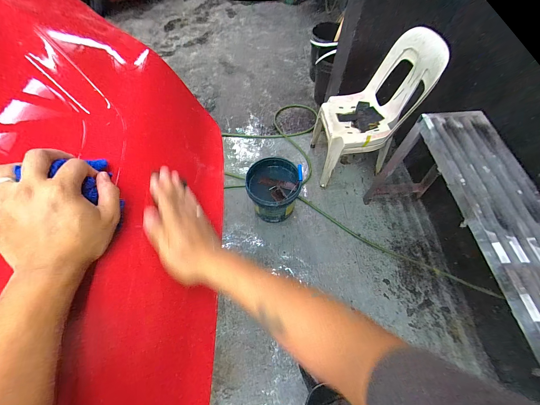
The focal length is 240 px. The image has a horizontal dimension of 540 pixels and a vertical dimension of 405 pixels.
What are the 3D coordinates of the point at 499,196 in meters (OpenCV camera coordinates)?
(0.855, -0.024, 0.899)

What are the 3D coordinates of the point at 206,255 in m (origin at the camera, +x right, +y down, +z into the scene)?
(-0.090, 0.076, 0.342)

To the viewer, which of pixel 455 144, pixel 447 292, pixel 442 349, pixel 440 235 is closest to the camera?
pixel 455 144

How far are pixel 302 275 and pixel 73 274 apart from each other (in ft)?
4.189

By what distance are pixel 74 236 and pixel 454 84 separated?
1.521 metres

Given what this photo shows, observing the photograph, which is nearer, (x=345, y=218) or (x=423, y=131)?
(x=423, y=131)

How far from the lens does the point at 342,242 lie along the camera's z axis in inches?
59.91

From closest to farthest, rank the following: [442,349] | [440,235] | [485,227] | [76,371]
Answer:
[76,371] → [485,227] → [442,349] → [440,235]

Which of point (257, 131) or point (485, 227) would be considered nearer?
point (485, 227)

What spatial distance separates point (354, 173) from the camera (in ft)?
6.084

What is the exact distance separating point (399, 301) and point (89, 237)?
151.4 centimetres

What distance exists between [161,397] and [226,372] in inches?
41.66

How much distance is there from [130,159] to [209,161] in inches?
6.32

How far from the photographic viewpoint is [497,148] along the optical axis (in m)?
1.048

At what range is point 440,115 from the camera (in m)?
1.109

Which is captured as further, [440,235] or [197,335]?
[440,235]

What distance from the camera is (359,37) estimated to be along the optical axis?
4.982ft

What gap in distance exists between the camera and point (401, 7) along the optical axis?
1273mm

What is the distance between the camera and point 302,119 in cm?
216.0

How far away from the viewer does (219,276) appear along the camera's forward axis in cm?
33.9

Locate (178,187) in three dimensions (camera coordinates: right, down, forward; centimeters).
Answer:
(-15.6, -2.5, 41.0)

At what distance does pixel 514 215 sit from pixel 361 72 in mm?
1161

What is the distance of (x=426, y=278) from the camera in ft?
4.529
